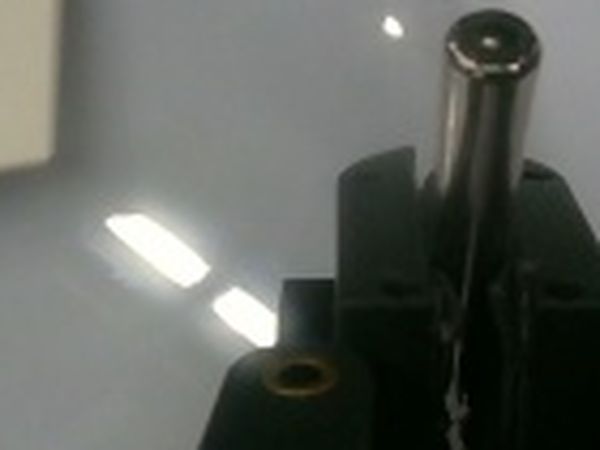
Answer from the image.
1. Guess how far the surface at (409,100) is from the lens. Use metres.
Depth: 0.157 metres.
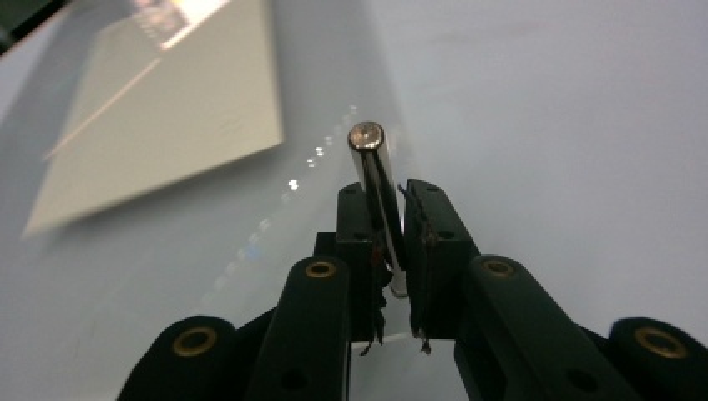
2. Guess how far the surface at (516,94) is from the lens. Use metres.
Depth: 0.174 metres.
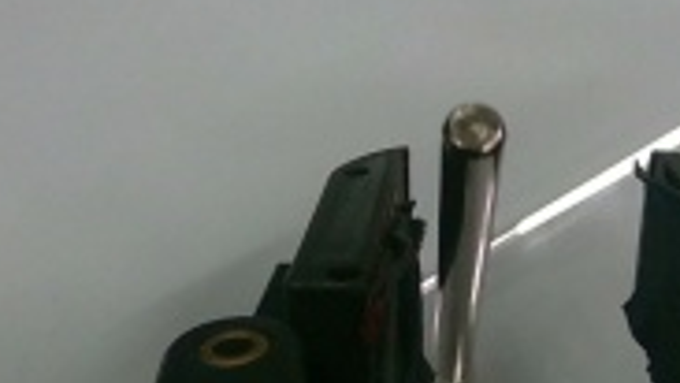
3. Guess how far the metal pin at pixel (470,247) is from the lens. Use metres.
Depth: 0.093 metres.
